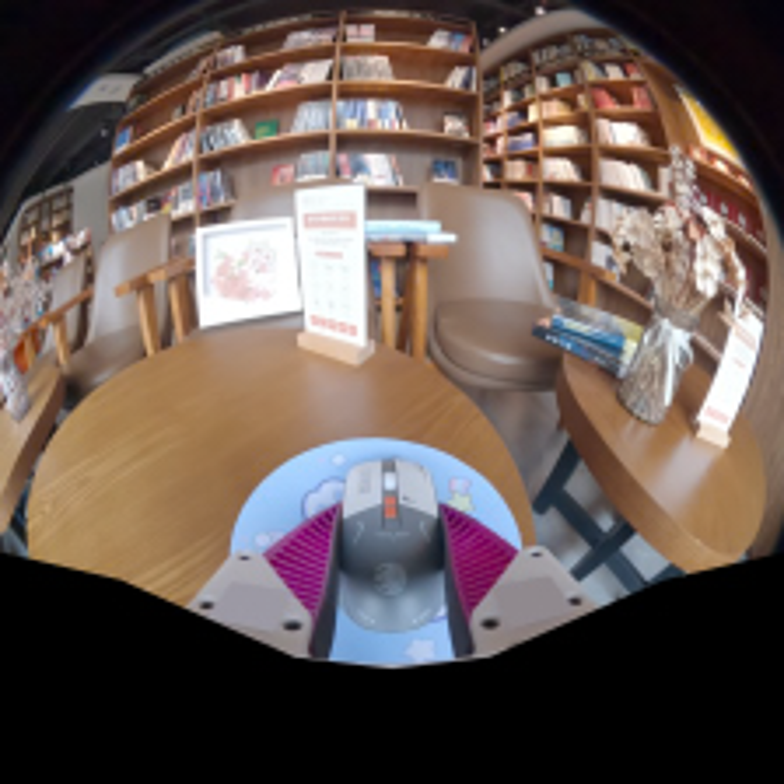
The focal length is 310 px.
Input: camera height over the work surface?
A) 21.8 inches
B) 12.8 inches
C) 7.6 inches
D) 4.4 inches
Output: C
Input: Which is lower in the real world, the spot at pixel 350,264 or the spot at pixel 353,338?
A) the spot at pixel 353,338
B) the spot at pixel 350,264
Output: A
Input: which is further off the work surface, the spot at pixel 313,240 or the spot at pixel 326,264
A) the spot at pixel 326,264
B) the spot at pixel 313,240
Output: B
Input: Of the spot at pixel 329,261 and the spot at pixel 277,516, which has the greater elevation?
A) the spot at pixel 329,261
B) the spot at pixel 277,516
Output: A
